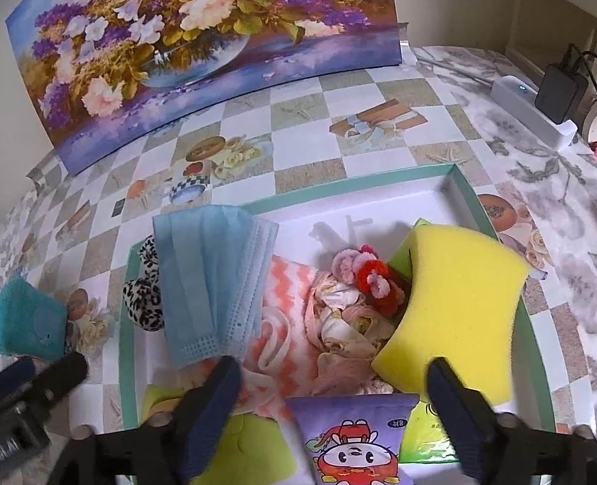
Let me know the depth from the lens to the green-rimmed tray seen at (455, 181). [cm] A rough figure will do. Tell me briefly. Its depth is about 21 centimetres.
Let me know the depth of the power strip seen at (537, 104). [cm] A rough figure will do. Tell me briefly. Its depth is about 23 centimetres.
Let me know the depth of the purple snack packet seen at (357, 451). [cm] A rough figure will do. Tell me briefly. Its depth is about 11 centimetres.
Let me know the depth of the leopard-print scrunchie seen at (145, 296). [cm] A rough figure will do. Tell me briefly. Its depth is about 17 centimetres.
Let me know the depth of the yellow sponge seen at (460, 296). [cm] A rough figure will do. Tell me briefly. Its depth is about 13 centimetres.
